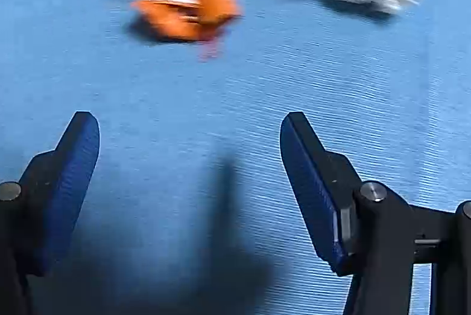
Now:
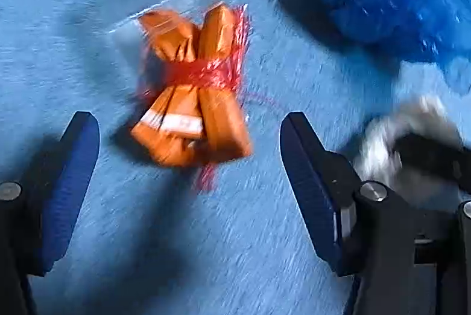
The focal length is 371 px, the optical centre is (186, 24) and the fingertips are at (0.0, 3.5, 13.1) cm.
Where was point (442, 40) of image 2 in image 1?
out of view
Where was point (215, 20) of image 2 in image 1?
out of view
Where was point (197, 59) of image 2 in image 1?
out of view
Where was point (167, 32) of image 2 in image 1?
out of view
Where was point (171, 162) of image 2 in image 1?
[175, 34]
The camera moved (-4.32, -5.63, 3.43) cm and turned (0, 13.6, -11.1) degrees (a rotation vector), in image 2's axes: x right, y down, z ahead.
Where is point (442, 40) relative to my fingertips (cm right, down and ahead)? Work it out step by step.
In image 1: out of view, so can't triangulate
Depth ~ 16.8 cm
Right of the camera ~ 14.0 cm
Down from the camera ~ 0.9 cm
Offset = (right, down, depth) - fingertips = (14.0, 0.9, 16.8) - (0.0, 3.5, 13.1) = (14.0, -2.6, 3.7) cm
Between the fingers? no
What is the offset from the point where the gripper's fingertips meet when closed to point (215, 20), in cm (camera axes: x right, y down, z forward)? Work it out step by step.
In image 1: out of view, so can't triangulate
Depth ~ 15.6 cm
Right of the camera = (x - centre x) * depth / focal length = (215 - 186) * 15.6 / 371 = 1.2 cm
Down from the camera = (y - centre y) * depth / focal length = (20 - 24) * 15.6 / 371 = -0.2 cm
Offset = (right, down, depth) - fingertips = (1.2, -0.2, 15.6) - (0.0, 3.5, 13.1) = (1.2, -3.7, 2.5) cm
Between the fingers? no
